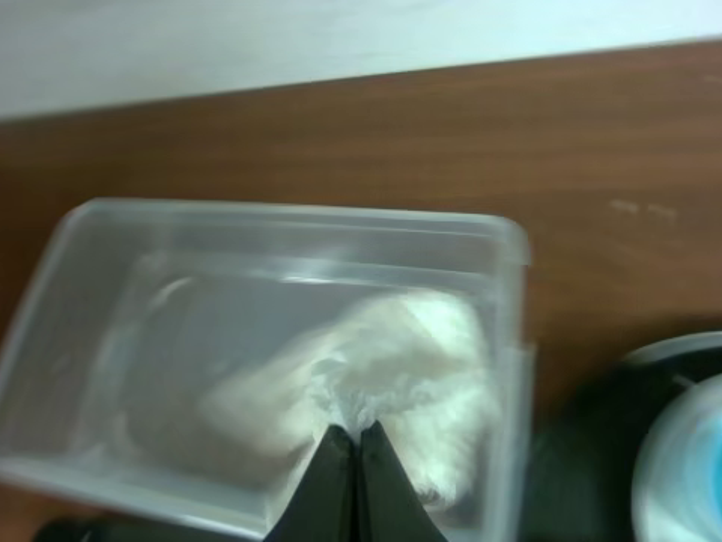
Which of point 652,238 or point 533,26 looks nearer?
point 652,238

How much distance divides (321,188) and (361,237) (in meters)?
0.128

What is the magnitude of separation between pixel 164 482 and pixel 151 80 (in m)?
0.414

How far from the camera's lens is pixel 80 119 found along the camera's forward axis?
22.85 inches

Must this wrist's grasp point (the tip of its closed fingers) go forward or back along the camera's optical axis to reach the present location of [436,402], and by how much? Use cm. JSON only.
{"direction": "forward", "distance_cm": 24.2}

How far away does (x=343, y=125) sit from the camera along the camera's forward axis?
47.8cm

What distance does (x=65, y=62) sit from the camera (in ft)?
1.709

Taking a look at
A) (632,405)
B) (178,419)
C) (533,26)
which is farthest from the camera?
(533,26)

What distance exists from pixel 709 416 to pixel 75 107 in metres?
0.695

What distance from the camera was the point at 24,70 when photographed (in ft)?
1.767

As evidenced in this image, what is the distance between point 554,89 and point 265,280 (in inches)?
12.26

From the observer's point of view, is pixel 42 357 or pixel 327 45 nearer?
pixel 42 357

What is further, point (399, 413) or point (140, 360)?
point (140, 360)

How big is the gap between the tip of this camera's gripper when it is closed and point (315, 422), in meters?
0.272

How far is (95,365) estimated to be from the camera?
413 mm

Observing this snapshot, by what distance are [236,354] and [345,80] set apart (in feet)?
0.971

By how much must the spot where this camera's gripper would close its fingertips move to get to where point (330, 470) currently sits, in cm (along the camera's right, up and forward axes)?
(-0.3, 0.4, -2.3)

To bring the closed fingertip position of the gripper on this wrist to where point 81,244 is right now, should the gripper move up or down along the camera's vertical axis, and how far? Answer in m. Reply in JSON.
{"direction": "up", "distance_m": 0.055}

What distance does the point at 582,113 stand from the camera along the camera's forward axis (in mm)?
426

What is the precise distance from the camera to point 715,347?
0.321 metres

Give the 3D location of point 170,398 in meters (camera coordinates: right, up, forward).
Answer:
(-0.154, -0.103, 0.393)

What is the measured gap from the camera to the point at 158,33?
1.544ft

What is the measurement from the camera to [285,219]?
334mm

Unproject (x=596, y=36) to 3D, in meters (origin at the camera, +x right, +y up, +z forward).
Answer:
(0.209, 0.208, 0.431)

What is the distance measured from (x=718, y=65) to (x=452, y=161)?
0.790 ft

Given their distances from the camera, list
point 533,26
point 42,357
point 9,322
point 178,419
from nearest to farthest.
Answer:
point 42,357 < point 178,419 < point 533,26 < point 9,322

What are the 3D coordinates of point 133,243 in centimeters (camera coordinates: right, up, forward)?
(-19.1, 2.3, 40.8)
